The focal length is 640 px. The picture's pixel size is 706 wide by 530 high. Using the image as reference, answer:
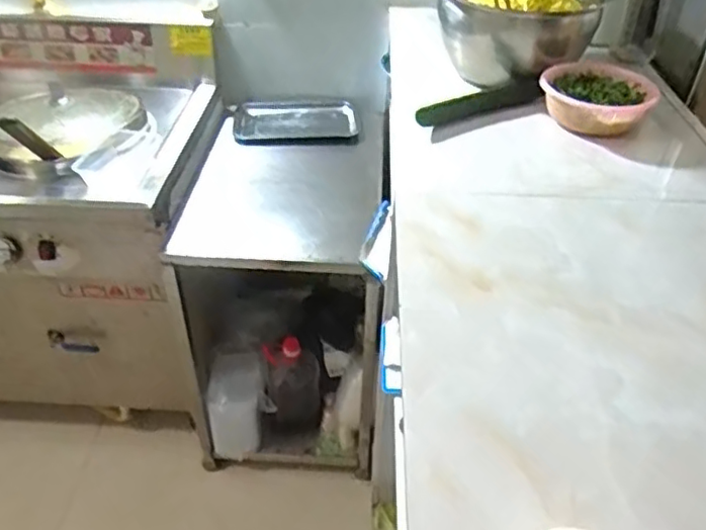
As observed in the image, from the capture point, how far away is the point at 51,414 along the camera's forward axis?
154.0 centimetres

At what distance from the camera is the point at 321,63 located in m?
1.729

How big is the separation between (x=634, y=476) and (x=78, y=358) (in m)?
1.201

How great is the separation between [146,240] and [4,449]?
0.786 metres

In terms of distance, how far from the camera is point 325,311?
5.401 feet

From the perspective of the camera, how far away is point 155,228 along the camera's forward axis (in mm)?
1176

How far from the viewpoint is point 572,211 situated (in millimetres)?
825

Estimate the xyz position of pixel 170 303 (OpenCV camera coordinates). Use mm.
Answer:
(-360, 77, 1253)

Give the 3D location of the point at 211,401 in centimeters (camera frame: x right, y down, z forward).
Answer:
(-31.4, 30.2, 141.2)

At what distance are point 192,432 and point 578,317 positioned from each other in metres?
1.143

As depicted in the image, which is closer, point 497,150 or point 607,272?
point 607,272

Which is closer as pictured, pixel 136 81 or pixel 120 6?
pixel 136 81

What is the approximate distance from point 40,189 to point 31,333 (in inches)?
14.15

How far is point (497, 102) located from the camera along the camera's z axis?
101.9cm

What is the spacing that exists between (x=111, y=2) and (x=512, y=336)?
4.776 feet

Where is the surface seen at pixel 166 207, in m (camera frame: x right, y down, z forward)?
(-0.351, -0.107, 1.195)

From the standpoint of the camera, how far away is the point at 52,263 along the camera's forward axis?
48.55 inches

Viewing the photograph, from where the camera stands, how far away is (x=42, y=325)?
1.328 meters

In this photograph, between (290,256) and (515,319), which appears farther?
(290,256)

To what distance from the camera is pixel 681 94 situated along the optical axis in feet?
3.739

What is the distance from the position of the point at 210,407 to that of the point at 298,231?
0.487 m

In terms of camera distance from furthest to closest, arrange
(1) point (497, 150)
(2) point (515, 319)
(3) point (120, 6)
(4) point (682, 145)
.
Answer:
(3) point (120, 6), (4) point (682, 145), (1) point (497, 150), (2) point (515, 319)

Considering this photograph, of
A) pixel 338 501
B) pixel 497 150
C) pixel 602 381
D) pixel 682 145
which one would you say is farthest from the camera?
pixel 338 501
